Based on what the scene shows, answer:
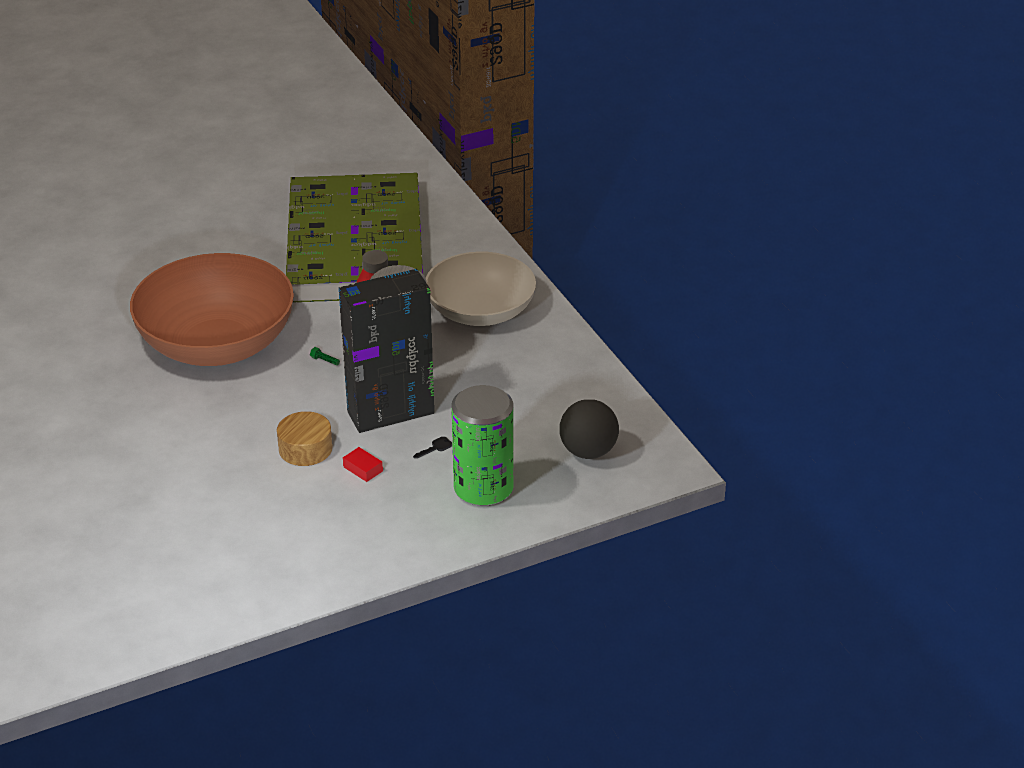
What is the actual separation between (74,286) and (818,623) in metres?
1.470

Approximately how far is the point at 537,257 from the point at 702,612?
1117mm

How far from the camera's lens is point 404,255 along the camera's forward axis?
237.4cm

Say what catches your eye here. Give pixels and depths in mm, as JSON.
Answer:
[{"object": "bowl", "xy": [212, 308], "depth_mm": 2319}, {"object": "bolt", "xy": [323, 356], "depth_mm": 2241}]

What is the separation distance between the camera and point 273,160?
8.556 ft

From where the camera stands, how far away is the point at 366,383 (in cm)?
210.2

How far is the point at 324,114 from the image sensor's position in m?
2.707

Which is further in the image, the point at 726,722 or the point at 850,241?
the point at 850,241

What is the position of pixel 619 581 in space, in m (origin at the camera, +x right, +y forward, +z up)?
(0.189, 3.297, -0.347)

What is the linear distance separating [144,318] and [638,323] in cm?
178.4

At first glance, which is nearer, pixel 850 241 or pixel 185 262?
pixel 185 262

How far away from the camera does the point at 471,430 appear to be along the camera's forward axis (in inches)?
77.78

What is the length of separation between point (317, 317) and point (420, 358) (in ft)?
0.831

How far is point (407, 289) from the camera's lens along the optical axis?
6.746 feet

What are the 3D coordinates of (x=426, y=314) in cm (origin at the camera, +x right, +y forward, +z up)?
(-9.5, 207.8, 7.7)

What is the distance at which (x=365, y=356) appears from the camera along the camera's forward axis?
2079 mm

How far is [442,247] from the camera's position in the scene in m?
2.438
